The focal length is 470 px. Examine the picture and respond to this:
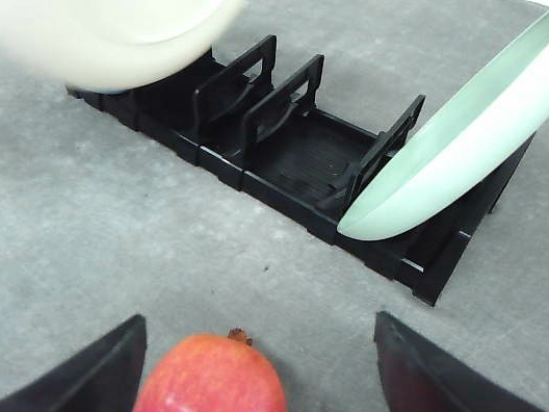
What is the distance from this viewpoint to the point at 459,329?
32.2 cm

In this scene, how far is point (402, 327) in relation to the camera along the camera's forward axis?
11.5 centimetres

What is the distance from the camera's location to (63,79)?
307mm

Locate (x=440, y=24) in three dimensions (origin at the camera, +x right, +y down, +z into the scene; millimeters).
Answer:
(199, -218, 579)

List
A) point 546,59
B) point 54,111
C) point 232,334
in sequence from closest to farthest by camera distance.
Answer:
point 546,59, point 232,334, point 54,111

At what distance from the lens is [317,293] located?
336 millimetres

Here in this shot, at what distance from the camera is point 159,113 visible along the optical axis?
427 millimetres

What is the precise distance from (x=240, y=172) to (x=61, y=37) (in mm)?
161

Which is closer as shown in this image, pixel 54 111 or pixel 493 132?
pixel 493 132

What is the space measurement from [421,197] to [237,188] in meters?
0.192

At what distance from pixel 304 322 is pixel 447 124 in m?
0.162

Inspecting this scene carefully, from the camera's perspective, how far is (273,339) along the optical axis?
31.3cm

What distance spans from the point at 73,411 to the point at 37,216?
33.2 cm

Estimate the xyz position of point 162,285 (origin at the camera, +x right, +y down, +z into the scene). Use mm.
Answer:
(-81, 58, 336)

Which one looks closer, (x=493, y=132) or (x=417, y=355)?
(x=417, y=355)

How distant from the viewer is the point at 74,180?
0.401 meters

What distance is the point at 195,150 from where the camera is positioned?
403 mm

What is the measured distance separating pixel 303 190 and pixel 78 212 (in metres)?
0.184

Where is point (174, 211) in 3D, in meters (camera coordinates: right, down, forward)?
(-0.082, 0.005, 0.381)

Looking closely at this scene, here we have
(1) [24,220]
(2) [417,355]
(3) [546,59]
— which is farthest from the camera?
(1) [24,220]

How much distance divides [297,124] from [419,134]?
138mm

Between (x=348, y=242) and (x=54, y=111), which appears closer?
(x=348, y=242)

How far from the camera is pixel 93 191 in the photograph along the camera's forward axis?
393 mm
